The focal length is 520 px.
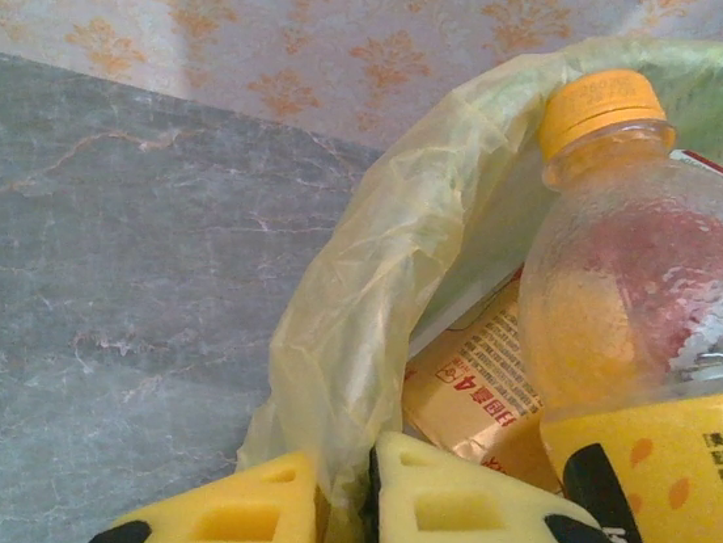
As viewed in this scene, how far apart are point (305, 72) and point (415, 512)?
0.377 m

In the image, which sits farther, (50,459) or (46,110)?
(46,110)

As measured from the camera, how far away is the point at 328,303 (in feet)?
0.322

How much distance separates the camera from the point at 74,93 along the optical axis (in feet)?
1.328

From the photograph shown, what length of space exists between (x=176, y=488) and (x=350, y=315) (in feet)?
0.942

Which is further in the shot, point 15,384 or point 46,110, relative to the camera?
point 46,110

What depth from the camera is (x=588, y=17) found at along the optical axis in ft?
1.079

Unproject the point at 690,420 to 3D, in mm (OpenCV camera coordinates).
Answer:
(55, 25, 88)

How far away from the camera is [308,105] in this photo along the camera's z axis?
1.395 ft

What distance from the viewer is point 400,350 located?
0.098 m

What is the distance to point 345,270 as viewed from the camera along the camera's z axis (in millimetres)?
101

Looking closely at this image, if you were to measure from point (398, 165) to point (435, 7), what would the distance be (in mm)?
270

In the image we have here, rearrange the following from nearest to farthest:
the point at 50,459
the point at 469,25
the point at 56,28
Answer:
the point at 50,459
the point at 469,25
the point at 56,28

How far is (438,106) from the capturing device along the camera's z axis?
0.391ft

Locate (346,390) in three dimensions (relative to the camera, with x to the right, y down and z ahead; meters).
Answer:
(-0.003, 0.020, 0.089)

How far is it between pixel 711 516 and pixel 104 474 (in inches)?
12.96

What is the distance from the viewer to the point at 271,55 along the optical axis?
1.250 ft
